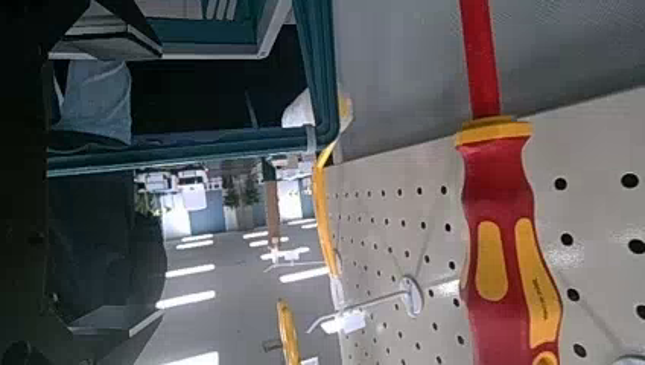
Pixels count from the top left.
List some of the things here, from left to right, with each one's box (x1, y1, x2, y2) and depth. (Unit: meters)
1. teal metal frame: [47, 0, 339, 178], 0.177 m
2. teal metal frame: [148, 0, 265, 44], 0.304 m
3. yellow plastic strip: [277, 300, 300, 365], 0.415 m
4. metal pegboard hook: [306, 275, 424, 333], 0.300 m
5. yellow plastic strip: [312, 141, 339, 278], 0.267 m
6. white pegboard: [327, 88, 645, 365], 0.315 m
7. yellow plastic strip: [455, 117, 532, 146], 0.109 m
8. red yellow screwdriver: [456, 0, 563, 365], 0.106 m
9. yellow plastic strip: [475, 221, 508, 301], 0.110 m
10. yellow plastic strip: [514, 217, 561, 348], 0.104 m

